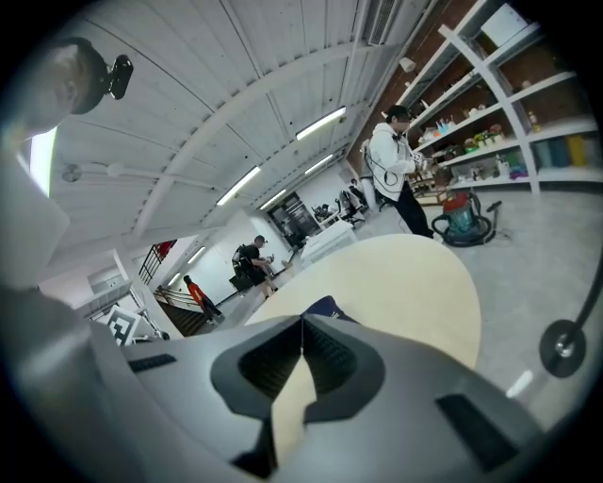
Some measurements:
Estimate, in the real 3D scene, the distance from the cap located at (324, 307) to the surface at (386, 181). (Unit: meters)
1.40
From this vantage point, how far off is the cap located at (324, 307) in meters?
0.34
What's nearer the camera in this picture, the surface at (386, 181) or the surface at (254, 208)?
surface at (386, 181)
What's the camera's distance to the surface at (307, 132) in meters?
2.43
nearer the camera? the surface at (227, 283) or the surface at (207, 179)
surface at (207, 179)
